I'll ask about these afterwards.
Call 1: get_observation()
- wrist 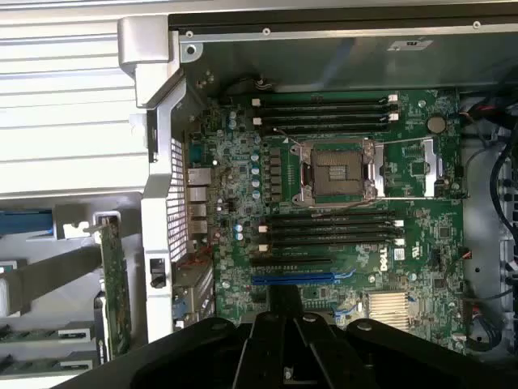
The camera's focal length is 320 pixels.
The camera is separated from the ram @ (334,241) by 355 millimetres.
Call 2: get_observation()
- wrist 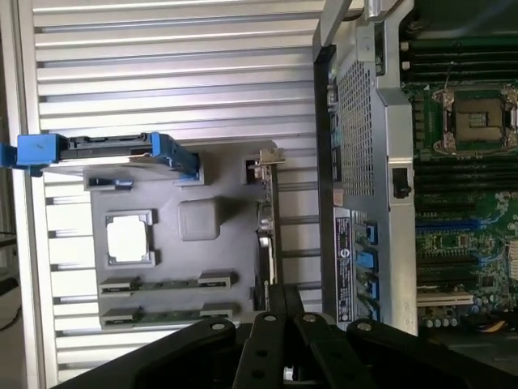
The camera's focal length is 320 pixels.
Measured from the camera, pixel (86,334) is 380 millimetres away.
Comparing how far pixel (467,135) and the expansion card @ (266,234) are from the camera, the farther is pixel (467,135).
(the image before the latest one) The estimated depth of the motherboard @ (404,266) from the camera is 358 millimetres.
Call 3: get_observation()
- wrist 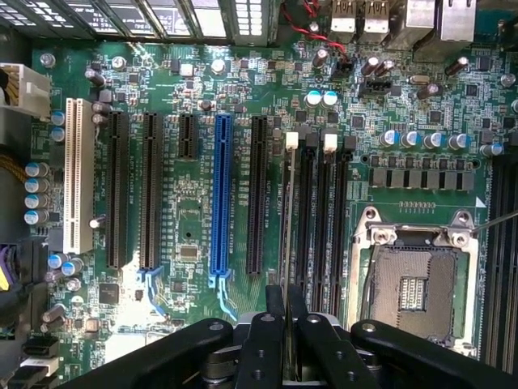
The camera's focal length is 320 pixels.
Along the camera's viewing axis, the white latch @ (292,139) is 170 millimetres out.
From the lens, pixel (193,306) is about 191 millimetres away.
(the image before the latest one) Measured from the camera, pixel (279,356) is 83 millimetres away.
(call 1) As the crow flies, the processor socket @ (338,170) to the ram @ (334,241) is 79 millimetres.
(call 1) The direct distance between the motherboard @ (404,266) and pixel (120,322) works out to 313 millimetres.
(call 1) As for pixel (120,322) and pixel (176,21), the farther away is pixel (120,322).
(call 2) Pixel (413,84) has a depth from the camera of 351 millimetres.
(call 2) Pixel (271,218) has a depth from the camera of 296 millimetres.
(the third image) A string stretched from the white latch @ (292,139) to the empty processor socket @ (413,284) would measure 112 millimetres.
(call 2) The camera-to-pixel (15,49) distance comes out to 371 millimetres.
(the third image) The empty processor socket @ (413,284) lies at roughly 189 millimetres from the camera.
